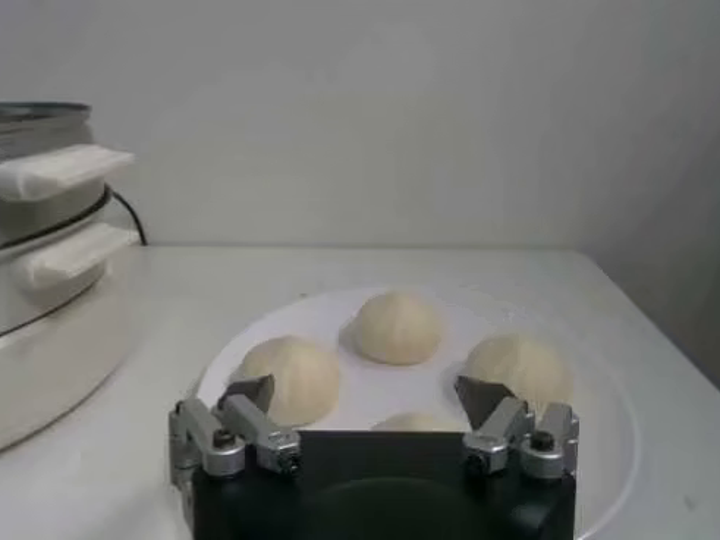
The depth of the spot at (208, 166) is 65 centimeters.
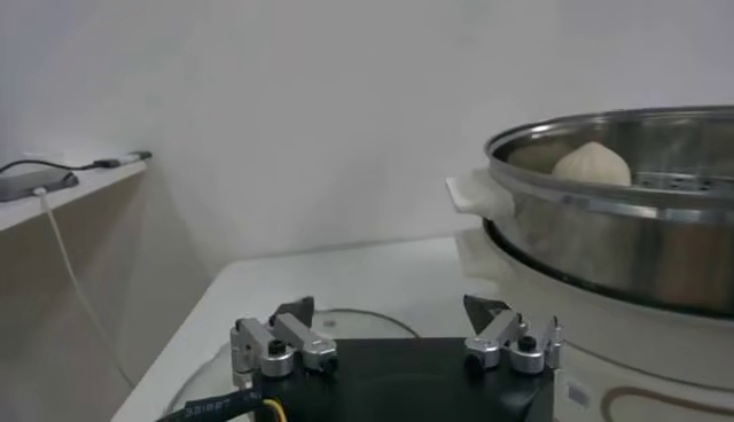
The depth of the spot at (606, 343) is 26 centimeters.
